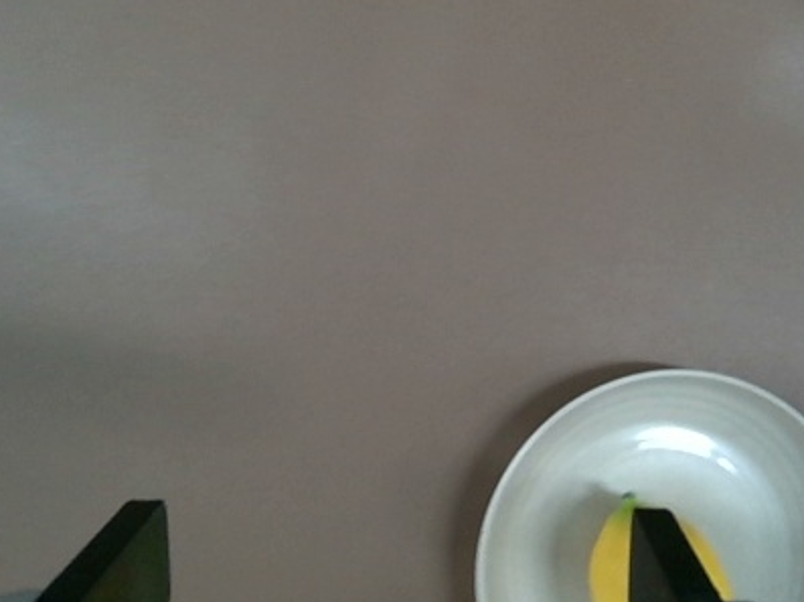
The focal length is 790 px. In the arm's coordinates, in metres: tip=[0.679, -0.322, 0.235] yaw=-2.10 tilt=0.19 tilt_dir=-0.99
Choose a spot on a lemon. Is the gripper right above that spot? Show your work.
Lemon: pixel (612, 552)
Where the gripper would land: (392, 407)
Error right in the image ≈ 0.101 m
Error up in the image ≈ -0.064 m
Image right, in the arm's axes = (cos(yaw), sin(yaw)) = (cos(-2.10), sin(-2.10)) = (-0.505, -0.863)
Image up, in the arm's axes = (-sin(yaw), cos(yaw)) = (0.863, -0.505)
Move = error right × image right + error up × image up = 0.101 × (-0.505, -0.863) + (-0.064) × (0.863, -0.505) = (-0.106, -0.055) m
New position = tip + move = (0.679, -0.322) + (-0.106, -0.055) = (0.573, -0.377) m
Length of the move = √((-0.106)² + (-0.055)²) = 0.119 m
Lined up (within 0.02 m)? 0.119 ≥ 0.02, so no
